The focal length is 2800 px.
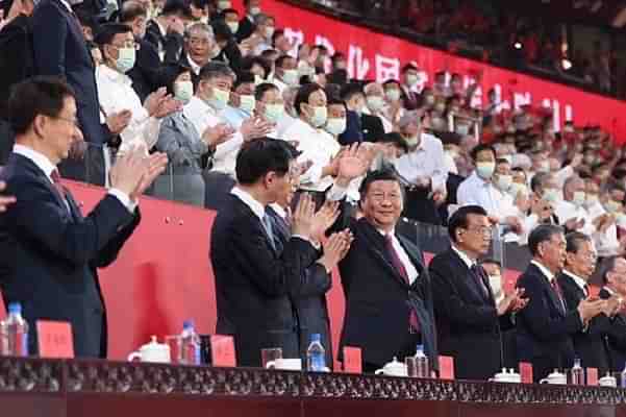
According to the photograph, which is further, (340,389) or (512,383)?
(512,383)

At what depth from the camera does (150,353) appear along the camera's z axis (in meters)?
6.81

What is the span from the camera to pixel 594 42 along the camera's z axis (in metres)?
35.7

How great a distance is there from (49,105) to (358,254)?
318 cm

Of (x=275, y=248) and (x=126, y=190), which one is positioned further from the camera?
(x=275, y=248)

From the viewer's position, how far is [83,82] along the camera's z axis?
969 cm

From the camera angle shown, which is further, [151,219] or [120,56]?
[120,56]

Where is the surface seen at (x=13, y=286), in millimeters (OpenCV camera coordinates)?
(-741, 192, 6916)

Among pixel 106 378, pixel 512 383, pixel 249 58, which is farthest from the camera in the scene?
pixel 249 58

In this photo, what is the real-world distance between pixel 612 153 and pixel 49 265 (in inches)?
935

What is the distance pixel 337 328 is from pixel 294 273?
4.34 metres

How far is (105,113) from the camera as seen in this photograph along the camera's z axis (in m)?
12.1

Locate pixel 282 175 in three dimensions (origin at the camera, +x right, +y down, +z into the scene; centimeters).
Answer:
(-9, -10, 868)

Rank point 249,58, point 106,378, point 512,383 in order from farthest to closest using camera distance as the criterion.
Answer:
point 249,58 → point 512,383 → point 106,378

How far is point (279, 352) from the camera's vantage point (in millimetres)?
7619

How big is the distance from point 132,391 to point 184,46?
401 inches

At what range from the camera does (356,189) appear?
14589 mm

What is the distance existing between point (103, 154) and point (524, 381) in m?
1.93

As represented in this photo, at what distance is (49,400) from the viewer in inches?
228

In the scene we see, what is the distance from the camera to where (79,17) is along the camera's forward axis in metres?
13.8

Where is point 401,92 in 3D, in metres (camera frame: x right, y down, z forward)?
(0.72, -0.95, 22.89)

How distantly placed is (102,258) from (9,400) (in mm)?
1796

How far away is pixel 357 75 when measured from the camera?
26.6 meters
